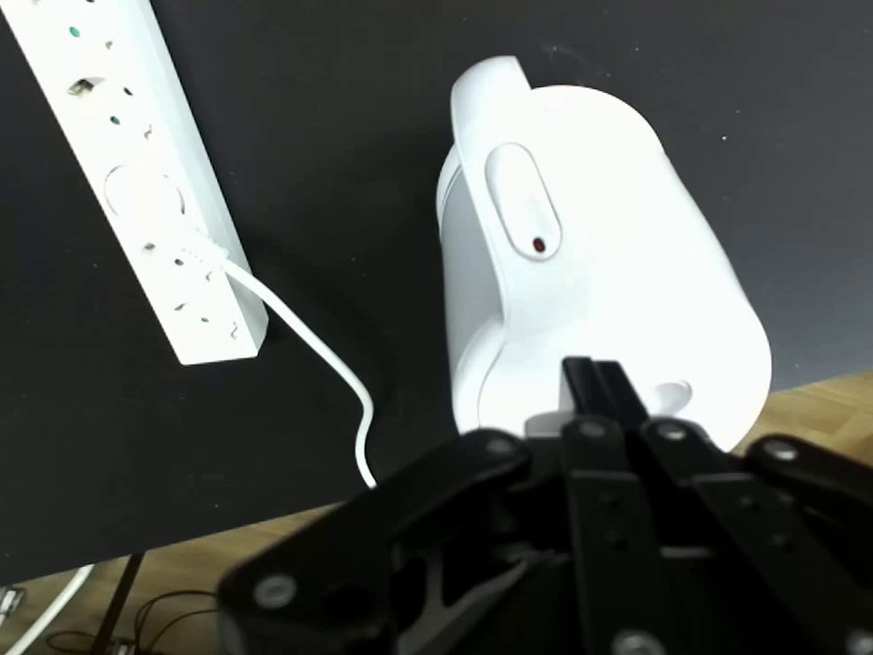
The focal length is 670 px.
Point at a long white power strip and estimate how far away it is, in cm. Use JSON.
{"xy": [93, 46], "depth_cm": 30.5}
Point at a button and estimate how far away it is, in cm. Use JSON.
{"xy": [517, 189], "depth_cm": 22.3}
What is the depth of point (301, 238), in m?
0.405
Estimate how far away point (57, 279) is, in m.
0.414
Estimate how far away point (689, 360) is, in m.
0.223
